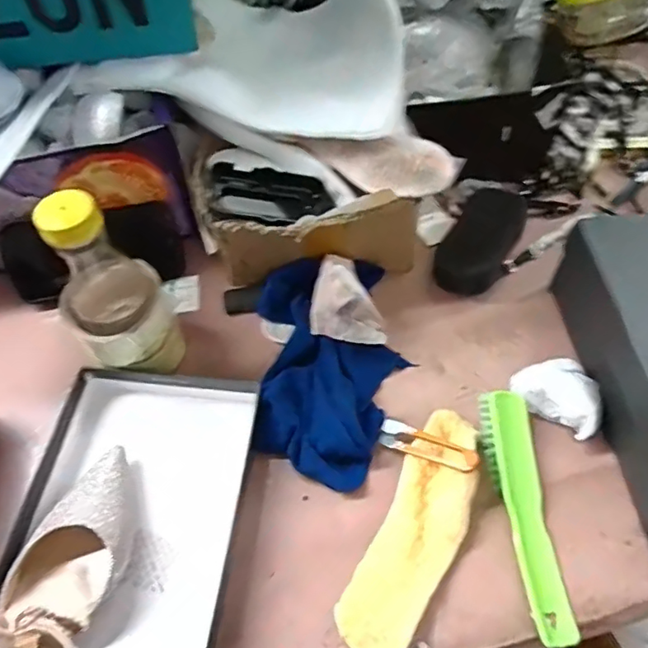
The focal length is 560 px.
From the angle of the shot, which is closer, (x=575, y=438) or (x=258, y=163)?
(x=575, y=438)

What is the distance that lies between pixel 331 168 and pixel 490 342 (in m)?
0.225

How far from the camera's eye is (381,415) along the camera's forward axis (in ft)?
1.623

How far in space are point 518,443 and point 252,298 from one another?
0.283 metres

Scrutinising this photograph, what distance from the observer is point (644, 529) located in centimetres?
44.1

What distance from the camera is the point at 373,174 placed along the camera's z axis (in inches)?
20.00

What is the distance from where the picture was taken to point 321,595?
427 millimetres

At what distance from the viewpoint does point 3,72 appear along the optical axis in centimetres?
49.8

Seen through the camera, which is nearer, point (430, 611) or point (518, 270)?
point (430, 611)

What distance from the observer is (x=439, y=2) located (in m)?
0.591

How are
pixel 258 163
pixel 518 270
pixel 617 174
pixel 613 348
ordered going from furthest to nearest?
pixel 617 174, pixel 518 270, pixel 258 163, pixel 613 348

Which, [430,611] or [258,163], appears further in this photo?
[258,163]

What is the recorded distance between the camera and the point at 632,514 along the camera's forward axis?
1.474 feet

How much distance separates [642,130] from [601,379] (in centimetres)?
36.3

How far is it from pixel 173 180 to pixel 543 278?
0.385 m

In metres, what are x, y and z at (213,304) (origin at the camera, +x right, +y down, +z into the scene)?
(-0.112, -0.020, 0.575)

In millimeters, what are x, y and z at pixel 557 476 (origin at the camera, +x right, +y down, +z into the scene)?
(197, 128, 472)

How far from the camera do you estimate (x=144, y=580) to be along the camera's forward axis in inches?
16.92

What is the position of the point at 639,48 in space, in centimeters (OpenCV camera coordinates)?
(45.0, -39.3, 80.2)

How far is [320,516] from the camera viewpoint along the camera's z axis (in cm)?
46.0

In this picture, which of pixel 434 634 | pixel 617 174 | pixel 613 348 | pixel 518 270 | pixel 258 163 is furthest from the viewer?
pixel 617 174

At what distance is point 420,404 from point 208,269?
0.257 meters

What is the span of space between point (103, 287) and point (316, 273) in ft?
0.627
